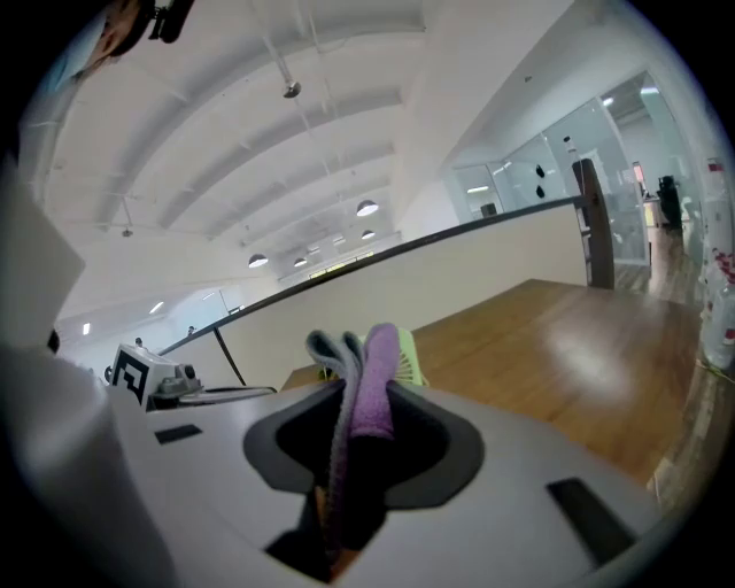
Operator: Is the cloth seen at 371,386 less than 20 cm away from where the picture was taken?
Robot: Yes
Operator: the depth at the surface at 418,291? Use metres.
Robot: It's 0.555 m away.
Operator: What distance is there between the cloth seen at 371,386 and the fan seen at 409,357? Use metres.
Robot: Roughly 0.153 m in a straight line.
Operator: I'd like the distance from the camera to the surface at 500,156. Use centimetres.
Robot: Depth: 255.1 cm.
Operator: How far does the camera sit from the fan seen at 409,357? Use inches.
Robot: Around 9.2 in.
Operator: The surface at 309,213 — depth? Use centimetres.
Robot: Its depth is about 450.8 cm.
